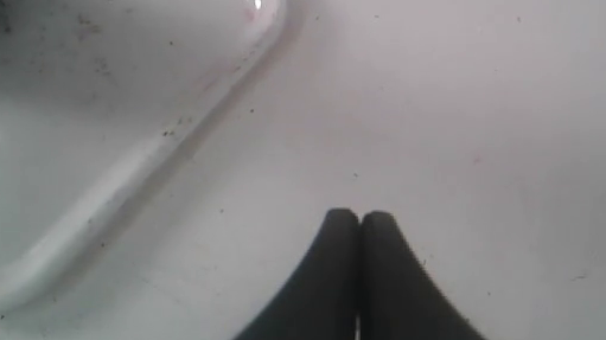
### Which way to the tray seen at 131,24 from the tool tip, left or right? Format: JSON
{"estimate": "left"}

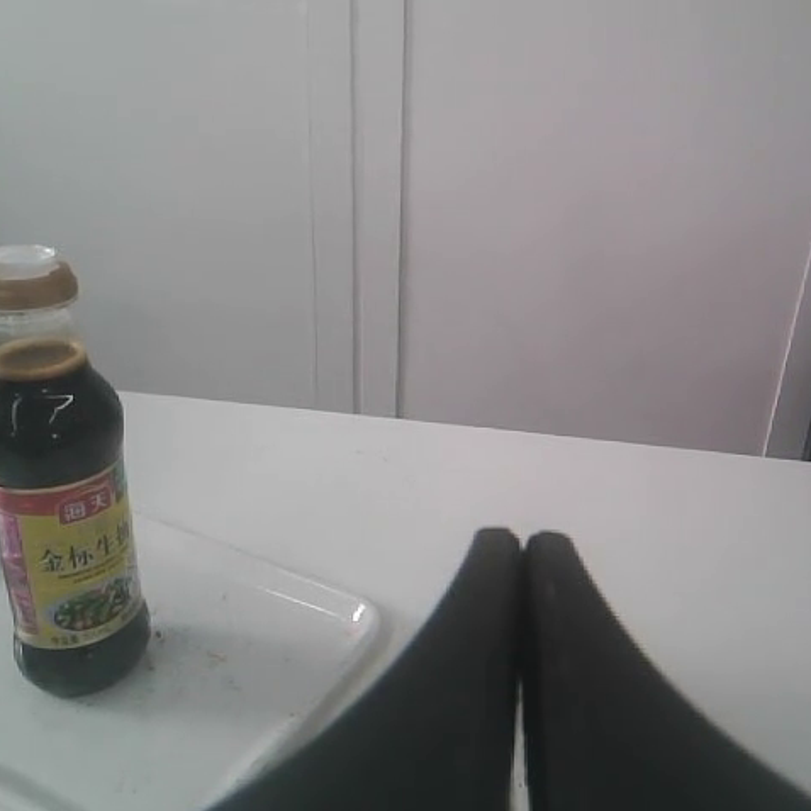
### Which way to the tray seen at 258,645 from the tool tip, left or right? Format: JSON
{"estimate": "left"}

